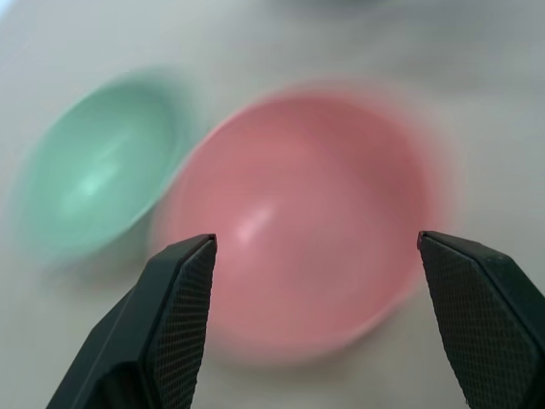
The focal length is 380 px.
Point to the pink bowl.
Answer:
(302, 221)

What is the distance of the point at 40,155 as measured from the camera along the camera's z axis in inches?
11.71

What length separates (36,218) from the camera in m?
0.275

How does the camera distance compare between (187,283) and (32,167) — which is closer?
(187,283)

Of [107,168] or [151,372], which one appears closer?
[151,372]

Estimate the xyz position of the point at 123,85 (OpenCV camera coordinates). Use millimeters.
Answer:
(-118, -95, 305)

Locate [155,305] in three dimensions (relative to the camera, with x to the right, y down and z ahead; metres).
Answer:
(-0.020, 0.018, 0.066)

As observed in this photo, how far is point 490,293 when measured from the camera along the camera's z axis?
0.221 ft

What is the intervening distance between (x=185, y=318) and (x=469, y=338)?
5.8cm

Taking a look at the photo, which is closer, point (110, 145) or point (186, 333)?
point (186, 333)

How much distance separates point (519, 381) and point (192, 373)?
0.060 m

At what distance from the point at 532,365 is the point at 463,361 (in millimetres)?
22

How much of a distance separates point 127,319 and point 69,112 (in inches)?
11.90

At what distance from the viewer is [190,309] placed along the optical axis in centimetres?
7.8

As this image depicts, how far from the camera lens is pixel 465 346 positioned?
0.077 meters

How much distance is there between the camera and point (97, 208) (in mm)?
300

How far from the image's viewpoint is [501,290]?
0.218 feet

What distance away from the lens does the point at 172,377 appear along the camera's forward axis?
0.219 ft
